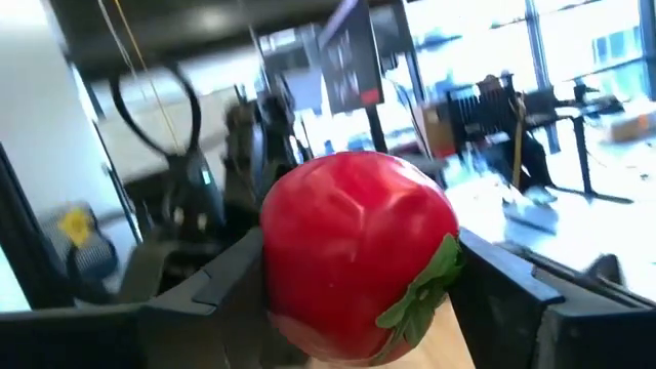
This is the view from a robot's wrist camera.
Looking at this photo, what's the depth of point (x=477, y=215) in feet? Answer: 10.1ft
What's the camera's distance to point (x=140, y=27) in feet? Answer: 9.8ft
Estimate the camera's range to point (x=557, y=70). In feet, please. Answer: 13.1ft
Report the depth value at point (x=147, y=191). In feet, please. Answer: 0.8ft
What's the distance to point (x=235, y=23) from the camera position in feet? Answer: 10.2ft
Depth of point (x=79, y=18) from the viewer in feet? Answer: 9.3ft
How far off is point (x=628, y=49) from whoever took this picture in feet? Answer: 13.2ft
